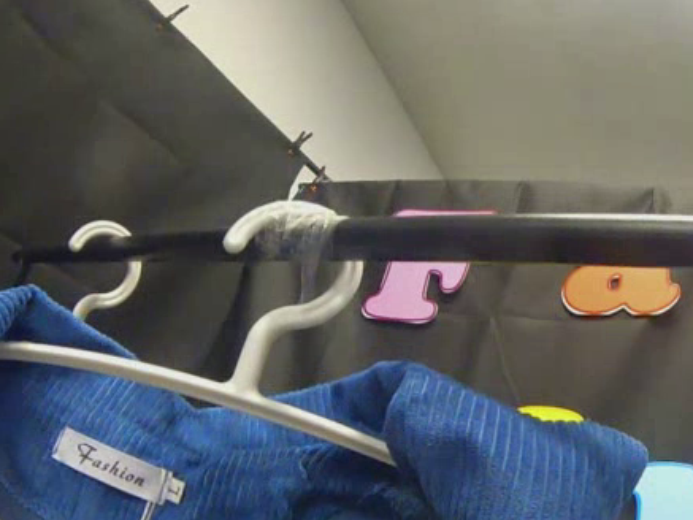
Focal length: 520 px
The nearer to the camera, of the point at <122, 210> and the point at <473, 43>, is the point at <122, 210>.
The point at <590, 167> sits 2.54 metres from the camera.
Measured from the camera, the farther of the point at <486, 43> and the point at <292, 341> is the point at <486, 43>.
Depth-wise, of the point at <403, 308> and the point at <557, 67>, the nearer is the point at <403, 308>.
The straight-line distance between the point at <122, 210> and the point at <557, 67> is 1.98 metres.
